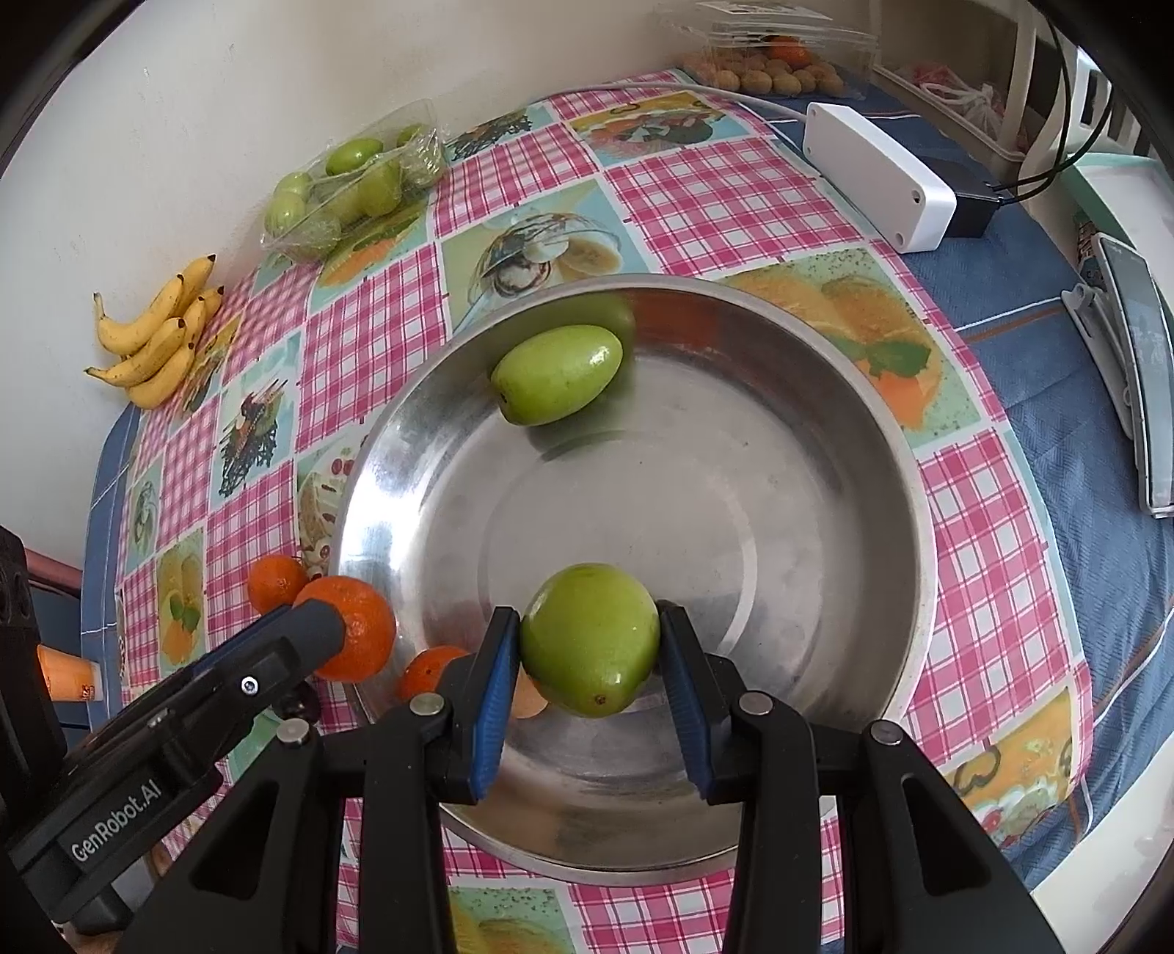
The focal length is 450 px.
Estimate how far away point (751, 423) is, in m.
0.176
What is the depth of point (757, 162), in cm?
21.9
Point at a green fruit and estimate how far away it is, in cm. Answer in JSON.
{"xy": [589, 641], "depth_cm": 9.9}
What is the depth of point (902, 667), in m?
0.109
